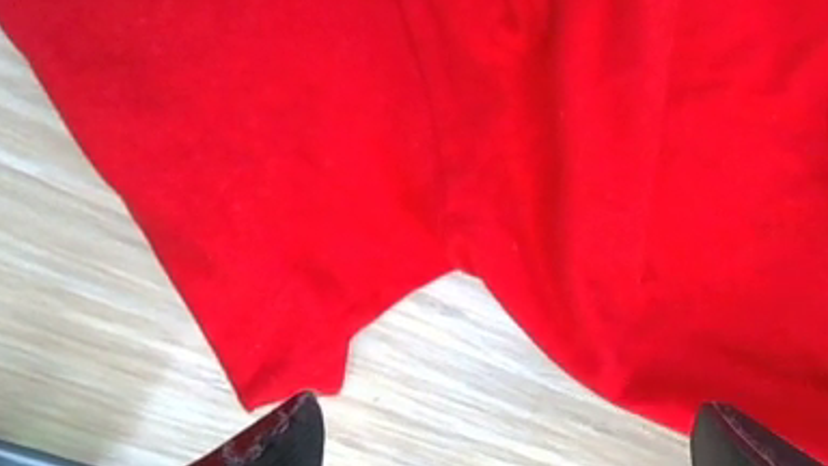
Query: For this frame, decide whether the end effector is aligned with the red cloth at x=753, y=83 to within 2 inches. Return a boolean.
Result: false
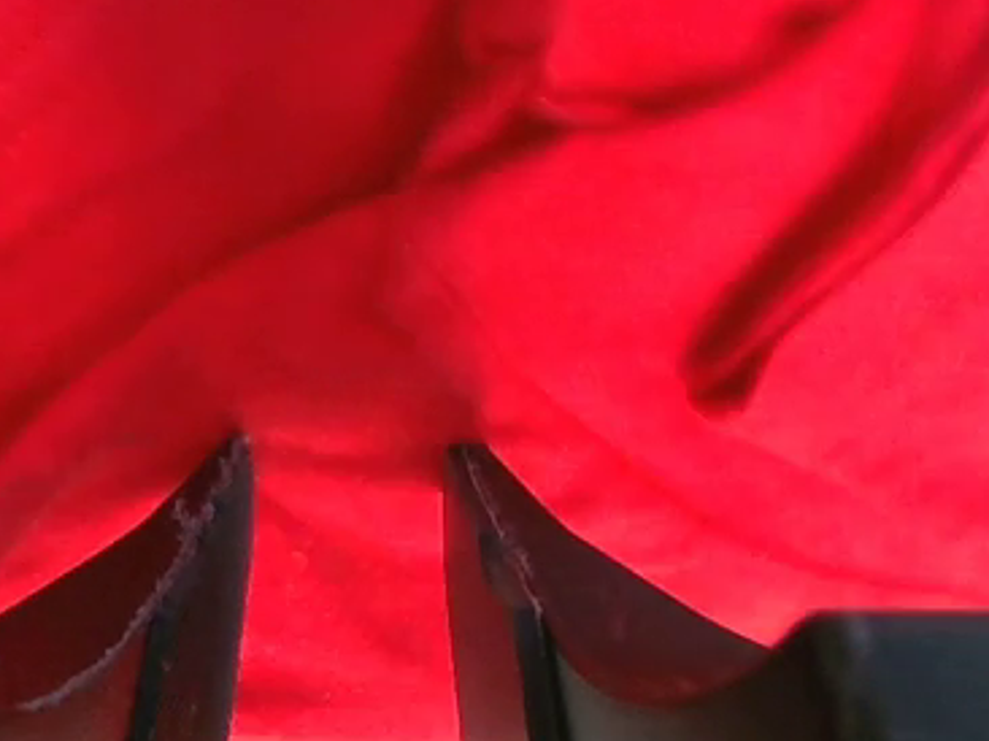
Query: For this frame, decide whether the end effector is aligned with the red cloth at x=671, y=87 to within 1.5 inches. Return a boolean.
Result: false
